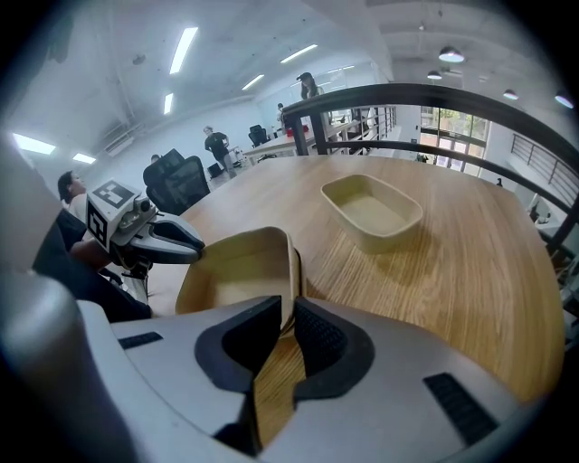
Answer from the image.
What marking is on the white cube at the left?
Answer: It has black-and-white square tag patterns, like fiducial markers.
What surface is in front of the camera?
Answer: It is a light brown table top with a wood grain.
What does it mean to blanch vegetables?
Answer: Boil briefly, then cool in ice water
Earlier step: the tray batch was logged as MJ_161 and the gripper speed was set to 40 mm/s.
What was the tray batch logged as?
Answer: The tray batch was logged as MJ_161.
Taking the spot at (380, 198) as the closer one, how much farther is the spot at (185, 196)? Tell me briefly.
Answer: Estimated 68.2 cm.
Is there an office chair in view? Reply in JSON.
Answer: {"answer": "yes"}
